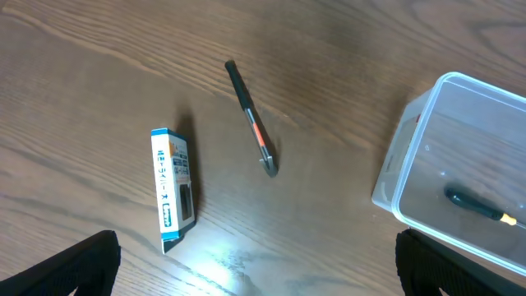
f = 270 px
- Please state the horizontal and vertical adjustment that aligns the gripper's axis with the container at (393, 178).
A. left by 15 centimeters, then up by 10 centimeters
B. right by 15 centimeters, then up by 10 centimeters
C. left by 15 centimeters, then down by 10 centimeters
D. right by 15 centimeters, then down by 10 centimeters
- D
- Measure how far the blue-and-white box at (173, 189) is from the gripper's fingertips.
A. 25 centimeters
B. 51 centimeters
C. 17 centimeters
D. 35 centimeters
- A
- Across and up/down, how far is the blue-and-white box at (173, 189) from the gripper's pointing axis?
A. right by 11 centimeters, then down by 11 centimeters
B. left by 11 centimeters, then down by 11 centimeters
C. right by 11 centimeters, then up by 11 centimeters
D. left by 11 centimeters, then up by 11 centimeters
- B
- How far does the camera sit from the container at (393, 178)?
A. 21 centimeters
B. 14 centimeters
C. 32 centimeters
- C
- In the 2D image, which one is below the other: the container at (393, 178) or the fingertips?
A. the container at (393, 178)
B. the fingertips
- B
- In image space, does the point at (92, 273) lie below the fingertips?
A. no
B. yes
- B
